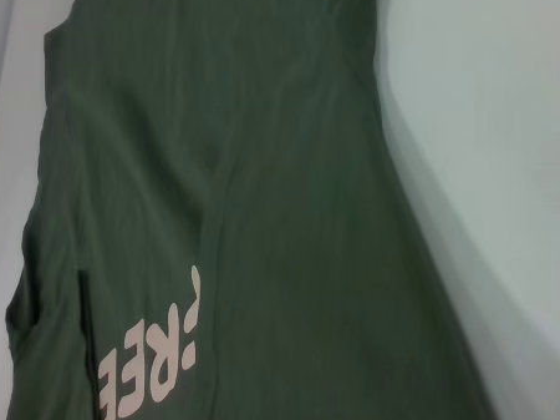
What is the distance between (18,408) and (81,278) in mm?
112

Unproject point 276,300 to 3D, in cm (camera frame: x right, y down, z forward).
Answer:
(-0.1, 3.9, 32.3)

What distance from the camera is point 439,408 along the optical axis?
0.797 ft

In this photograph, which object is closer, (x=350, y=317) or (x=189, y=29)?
(x=350, y=317)

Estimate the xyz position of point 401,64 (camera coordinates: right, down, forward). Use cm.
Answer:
(5.0, -6.1, 31.2)

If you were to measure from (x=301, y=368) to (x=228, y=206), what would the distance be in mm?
115

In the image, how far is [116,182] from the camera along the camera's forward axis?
1.861ft

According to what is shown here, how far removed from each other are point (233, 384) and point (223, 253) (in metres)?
0.069

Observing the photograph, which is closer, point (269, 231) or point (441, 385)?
point (441, 385)

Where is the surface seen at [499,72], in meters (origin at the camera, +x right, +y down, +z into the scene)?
(0.078, -0.048, 0.265)

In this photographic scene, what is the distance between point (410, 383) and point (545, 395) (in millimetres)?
48

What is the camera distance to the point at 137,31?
2.046 ft

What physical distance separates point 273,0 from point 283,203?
13.4cm

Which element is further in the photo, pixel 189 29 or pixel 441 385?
pixel 189 29

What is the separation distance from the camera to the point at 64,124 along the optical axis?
747 mm

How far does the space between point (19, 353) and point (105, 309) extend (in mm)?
161

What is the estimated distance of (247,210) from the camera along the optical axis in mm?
368

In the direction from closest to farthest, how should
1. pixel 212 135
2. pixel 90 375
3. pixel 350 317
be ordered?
pixel 350 317, pixel 212 135, pixel 90 375

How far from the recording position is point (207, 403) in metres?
0.349

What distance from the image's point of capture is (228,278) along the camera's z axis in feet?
1.195

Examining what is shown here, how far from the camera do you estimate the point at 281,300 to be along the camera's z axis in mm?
321

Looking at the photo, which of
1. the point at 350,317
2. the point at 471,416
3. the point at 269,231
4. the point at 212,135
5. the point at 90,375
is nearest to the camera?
the point at 471,416

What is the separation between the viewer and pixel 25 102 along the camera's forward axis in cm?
98.0
